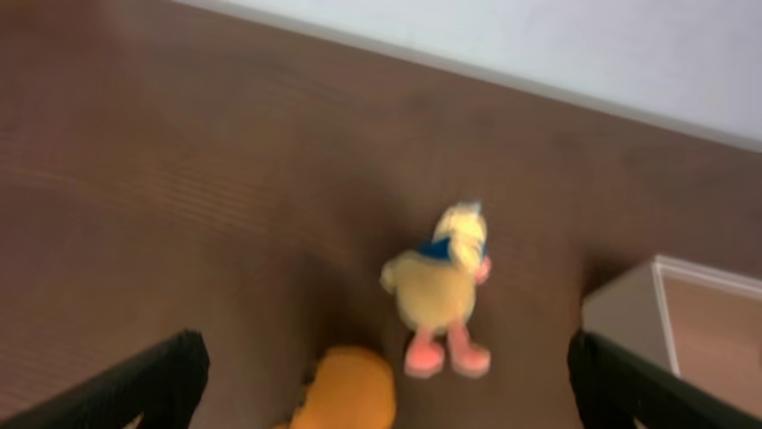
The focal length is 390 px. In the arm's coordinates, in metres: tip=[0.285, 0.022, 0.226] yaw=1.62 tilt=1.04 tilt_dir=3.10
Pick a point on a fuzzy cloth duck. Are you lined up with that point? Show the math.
Fuzzy cloth duck: at (432, 275)
Going straight down, the gripper lands at: (338, 421)
Offset right in the picture ≈ 0.066 m
Offset up in the picture ≈ 0.103 m
Picture right, in the arm's axes = (cos(yaw), sin(yaw)) = (cos(1.62), sin(1.62)) = (-0.049, 0.999)
Picture up, in the arm's axes = (-sin(yaw), cos(yaw)) = (-0.999, -0.049)
Move = offset right × picture right + offset up × picture up = 0.066 × (-0.049, 0.999) + 0.103 × (-0.999, -0.049) = (-0.106, 0.061) m
New position = tip + move = (0.285, 0.022) + (-0.106, 0.061) = (0.179, 0.083) m
Distance to move = √((-0.106)² + 0.061²) = 0.122 m
Lined up (within 0.02 m)? 0.122 ≥ 0.02, so no
